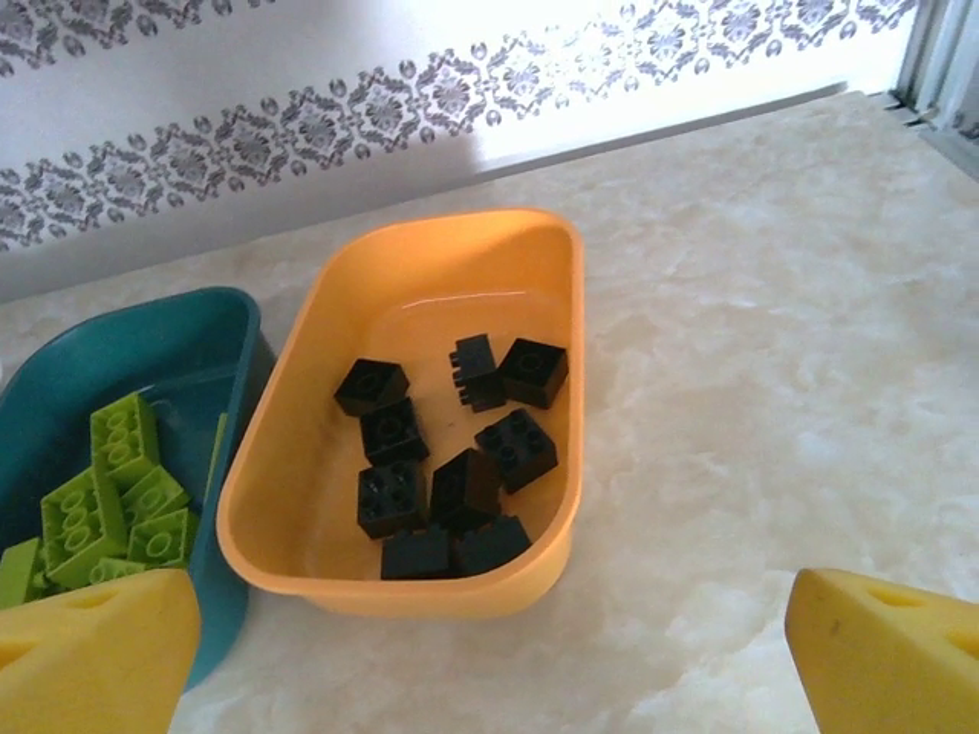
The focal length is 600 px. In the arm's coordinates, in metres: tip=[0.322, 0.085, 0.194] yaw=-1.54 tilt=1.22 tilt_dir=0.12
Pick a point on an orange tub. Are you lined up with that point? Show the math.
Orange tub: at (559, 276)
Spot straight below the gripper: below the picture
Offset right in the picture ≈ 0.010 m
Offset up in the picture ≈ 0.268 m
Picture right, in the arm's axes = (cos(yaw), sin(yaw)) = (cos(-1.54), sin(-1.54)) = (0.031, -1.000)
Picture up, in the arm's axes = (-sin(yaw), cos(yaw)) = (1.000, 0.031)
Move = offset right × picture right + offset up × picture up = 0.010 × (0.031, -1.000) + 0.268 × (1.000, 0.031) = (0.268, -0.002) m
New position = tip + move = (0.322, 0.085) + (0.268, -0.002) = (0.590, 0.083) m
Distance to move = √(0.268² + (-0.002)²) = 0.268 m
Lined up (within 0.02 m)? 0.268 ≥ 0.02, so no
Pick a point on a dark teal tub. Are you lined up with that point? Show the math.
Dark teal tub: at (153, 329)
Spot straight below the gripper: below the picture
Offset right in the picture ≈ -0.260 m
Offset up in the picture ≈ 0.260 m
Picture right, in the arm's axes = (cos(yaw), sin(yaw)) = (cos(-1.54), sin(-1.54)) = (0.031, -1.000)
Picture up, in the arm's axes = (-sin(yaw), cos(yaw)) = (1.000, 0.031)
Move = offset right × picture right + offset up × picture up = -0.260 × (0.031, -1.000) + 0.260 × (1.000, 0.031) = (0.252, 0.268) m
New position = tip + move = (0.322, 0.085) + (0.252, 0.268) = (0.574, 0.353) m
Distance to move = √(0.252² + 0.268²) = 0.368 m
Lined up (within 0.02 m)? 0.368 ≥ 0.02, so no
